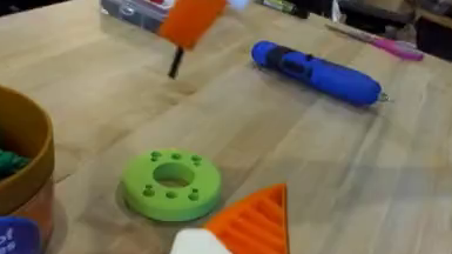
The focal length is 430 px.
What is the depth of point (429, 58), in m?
0.896
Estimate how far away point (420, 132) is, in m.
0.620
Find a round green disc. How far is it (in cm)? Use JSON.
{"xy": [171, 179], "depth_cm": 41.2}
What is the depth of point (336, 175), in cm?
48.7
